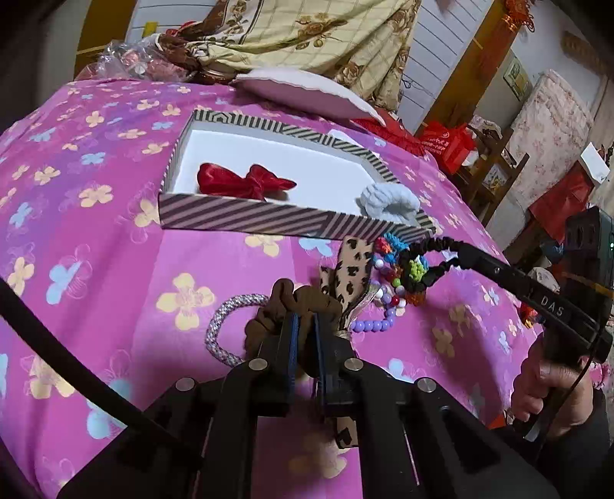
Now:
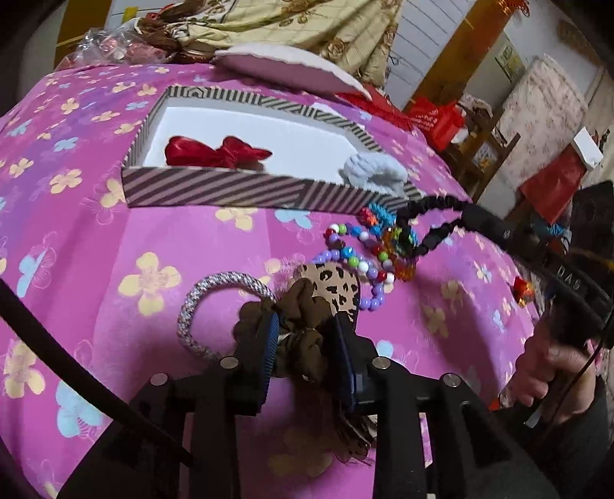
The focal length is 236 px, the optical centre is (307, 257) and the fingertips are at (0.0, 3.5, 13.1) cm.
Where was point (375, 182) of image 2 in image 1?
[390, 211]
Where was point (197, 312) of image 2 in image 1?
[223, 324]
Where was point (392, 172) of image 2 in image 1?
[405, 202]
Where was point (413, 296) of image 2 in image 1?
[423, 319]
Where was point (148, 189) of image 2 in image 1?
[183, 213]
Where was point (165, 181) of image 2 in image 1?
[199, 208]
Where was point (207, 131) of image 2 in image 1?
[232, 157]
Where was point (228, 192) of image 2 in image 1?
[257, 221]
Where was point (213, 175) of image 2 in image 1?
[244, 205]
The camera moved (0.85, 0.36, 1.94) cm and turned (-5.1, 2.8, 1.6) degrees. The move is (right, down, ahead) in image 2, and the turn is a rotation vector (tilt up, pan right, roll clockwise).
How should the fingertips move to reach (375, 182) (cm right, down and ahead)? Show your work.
In image 1: (390, 211)
Lens distortion: small
Corrected for the turn = (390, 211) rotated by (5.1, -2.8, -1.6) degrees = (377, 187)
Parallax in y = 187 - 182 = 5 px, too small to triangulate
Depth ≈ 27.3 cm
Right of the camera ≈ 8.4 cm
Down from the camera ≈ -9.2 cm
From the fingertips = (right, down, depth) - fingertips = (8.4, -9.2, 27.3) - (0.0, 3.5, 13.1) = (8.4, -12.7, 14.2) cm
Would closing now pinch that exact spot? no
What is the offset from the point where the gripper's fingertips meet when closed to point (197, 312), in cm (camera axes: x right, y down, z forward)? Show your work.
In image 1: (223, 324)
Lens distortion: too large to triangulate
Depth ≈ 12.6 cm
Right of the camera ≈ -6.5 cm
Down from the camera ≈ 3.2 cm
From the fingertips = (right, down, depth) - fingertips = (-6.5, 3.2, 12.6) - (0.0, 3.5, 13.1) = (-6.5, -0.3, -0.5) cm
Would closing now pinch that exact spot? no
